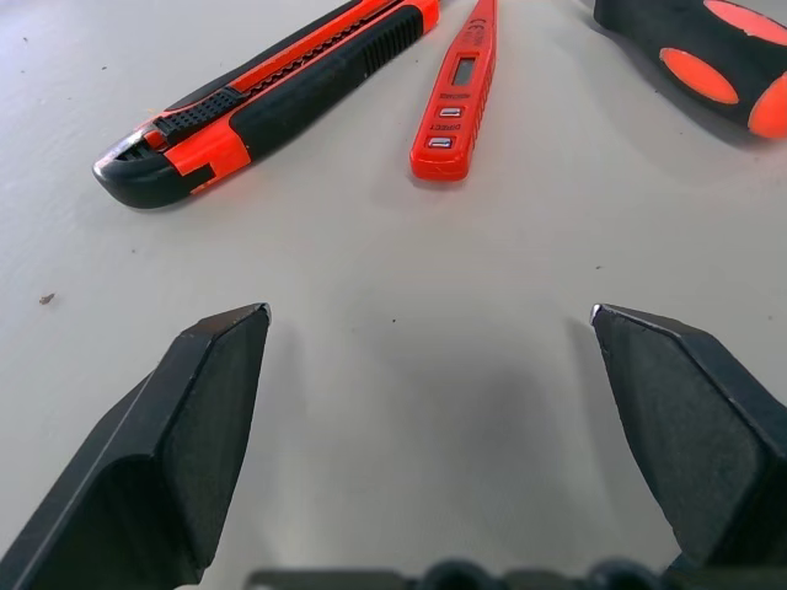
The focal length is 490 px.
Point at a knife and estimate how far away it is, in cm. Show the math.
Pixel: (272, 100)
Edge pixels: (251, 61), (295, 136)
Size in the image = sqrt((295 - 251)^2 + (136 - 61)^2) = 87 px
Physical size ≈ 3.0 cm
Depth = focal length * physical size / size in the image = 490 * 3.0 / 87 = 16.9 cm
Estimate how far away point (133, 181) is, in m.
0.14
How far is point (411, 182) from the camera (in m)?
0.15
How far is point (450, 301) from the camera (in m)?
0.12
